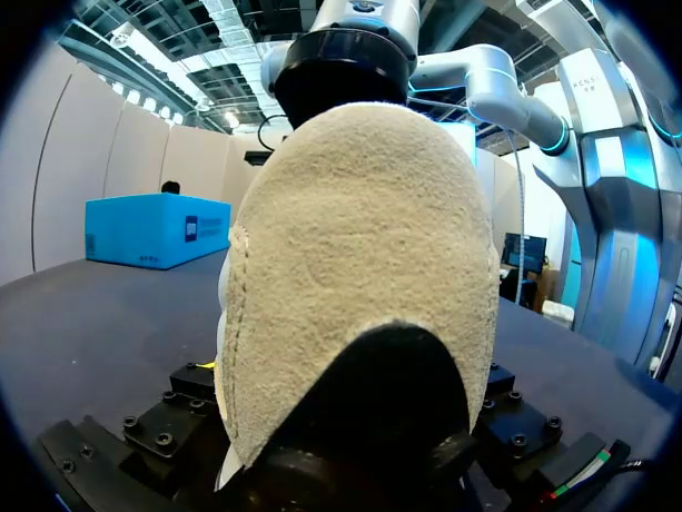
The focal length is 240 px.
**For my depth test, please say which of pixel 187,357 and pixel 256,287 is the farther object.
a. pixel 256,287
b. pixel 187,357**
b. pixel 187,357

**Can you tell how far pixel 233,396 is from the camera?
a. 27mm
b. 15mm
c. 49mm
d. 89mm**
c. 49mm

**checking depth order, pixel 258,269 or pixel 229,88 nearer the camera?
a. pixel 229,88
b. pixel 258,269**
b. pixel 258,269

**Depth to pixel 511,333, please.
a. 99mm
b. 46mm
c. 21mm
d. 215mm**
d. 215mm

